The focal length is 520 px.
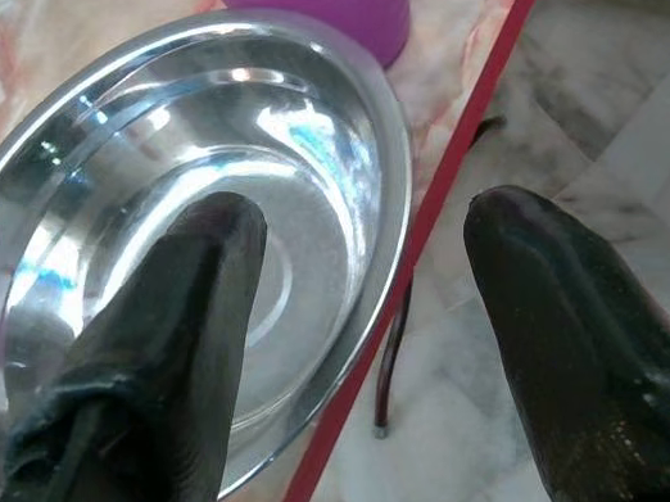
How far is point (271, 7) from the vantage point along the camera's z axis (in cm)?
15.5

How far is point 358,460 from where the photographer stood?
2.791 feet

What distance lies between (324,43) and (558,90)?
38.48 inches

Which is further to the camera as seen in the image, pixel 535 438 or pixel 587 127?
pixel 587 127

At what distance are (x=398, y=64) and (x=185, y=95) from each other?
0.250 feet

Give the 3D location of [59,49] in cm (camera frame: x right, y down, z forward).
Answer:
(-16.0, -11.7, 30.4)

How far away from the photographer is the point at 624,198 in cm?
83.5

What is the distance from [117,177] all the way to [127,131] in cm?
1.7

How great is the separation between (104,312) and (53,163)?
0.469 feet

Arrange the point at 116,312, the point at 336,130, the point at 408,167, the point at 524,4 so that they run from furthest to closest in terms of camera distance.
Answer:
the point at 524,4, the point at 336,130, the point at 408,167, the point at 116,312

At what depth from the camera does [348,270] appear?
16.0 cm

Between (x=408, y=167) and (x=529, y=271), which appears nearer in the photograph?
(x=529, y=271)

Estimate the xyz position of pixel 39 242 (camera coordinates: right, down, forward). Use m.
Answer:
(-0.102, -0.003, 0.178)

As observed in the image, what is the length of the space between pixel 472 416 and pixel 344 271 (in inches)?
28.96

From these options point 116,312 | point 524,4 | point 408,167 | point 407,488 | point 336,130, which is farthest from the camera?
point 407,488

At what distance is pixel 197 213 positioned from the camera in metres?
0.08

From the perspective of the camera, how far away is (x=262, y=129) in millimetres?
168

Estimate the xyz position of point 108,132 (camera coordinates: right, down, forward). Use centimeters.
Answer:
(-7.9, -4.1, 18.0)

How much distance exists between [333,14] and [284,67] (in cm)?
2.4

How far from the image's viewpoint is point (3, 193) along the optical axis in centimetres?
17.5

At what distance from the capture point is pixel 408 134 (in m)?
0.12

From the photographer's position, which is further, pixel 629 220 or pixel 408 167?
pixel 629 220

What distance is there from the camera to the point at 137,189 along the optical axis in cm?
18.5
